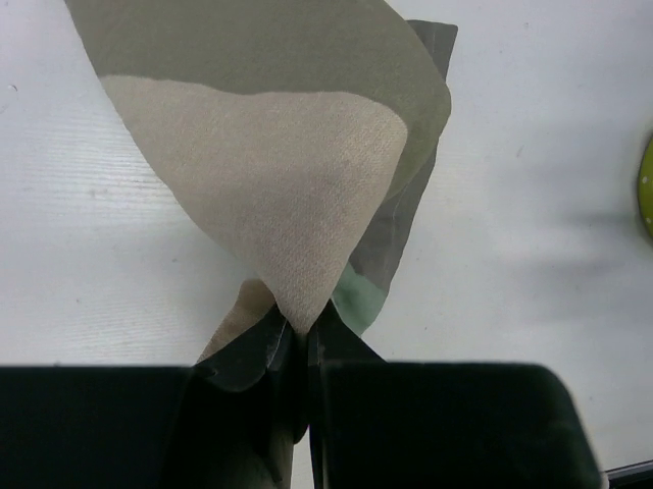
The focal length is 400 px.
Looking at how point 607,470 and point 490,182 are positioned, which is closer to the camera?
point 490,182

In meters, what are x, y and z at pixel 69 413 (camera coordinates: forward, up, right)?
(0.032, -0.013, -0.020)

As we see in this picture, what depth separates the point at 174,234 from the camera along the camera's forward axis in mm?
303

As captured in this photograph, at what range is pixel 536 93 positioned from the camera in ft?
1.241

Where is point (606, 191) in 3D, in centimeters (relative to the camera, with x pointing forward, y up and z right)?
(41.5, 6.3, 29.9)

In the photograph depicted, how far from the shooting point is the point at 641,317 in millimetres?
451

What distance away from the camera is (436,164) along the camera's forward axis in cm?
35.6

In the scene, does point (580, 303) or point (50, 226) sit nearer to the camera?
point (50, 226)

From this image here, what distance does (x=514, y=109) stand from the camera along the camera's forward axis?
37.3 centimetres

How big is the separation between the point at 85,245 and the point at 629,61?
537mm

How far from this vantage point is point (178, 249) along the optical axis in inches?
11.98

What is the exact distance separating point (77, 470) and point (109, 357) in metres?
0.315

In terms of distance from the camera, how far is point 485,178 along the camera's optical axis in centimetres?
37.1

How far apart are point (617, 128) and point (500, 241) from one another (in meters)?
0.183

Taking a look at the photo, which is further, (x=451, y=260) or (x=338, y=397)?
(x=451, y=260)

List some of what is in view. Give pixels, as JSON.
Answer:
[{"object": "cloth", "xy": [296, 214]}]

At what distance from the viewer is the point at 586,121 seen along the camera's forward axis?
15.69 inches
